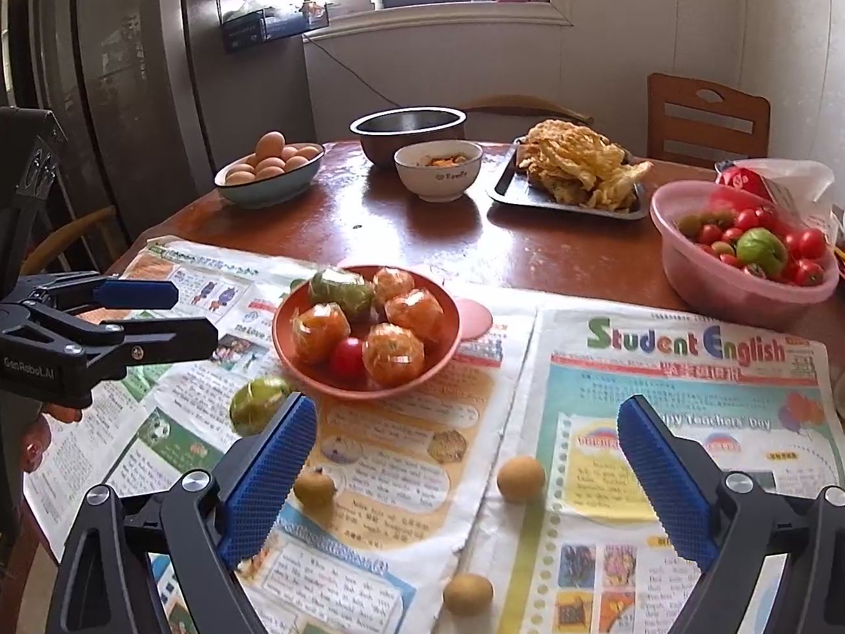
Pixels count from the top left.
Would pulling the small tan round fruit at (523, 476) toward the red tomato at (347, 357) mean dragging it to the right in the image? -> no
If something is placed just left of the red tomato at (347, 357) in the picture, is it on the side of the red tomato at (347, 357) that faces the small tan round fruit at (523, 476)? -> no
If you need the shorter item, which of the small tan round fruit at (523, 476) or the white bowl at (430, 182) should you not choose? -> the white bowl
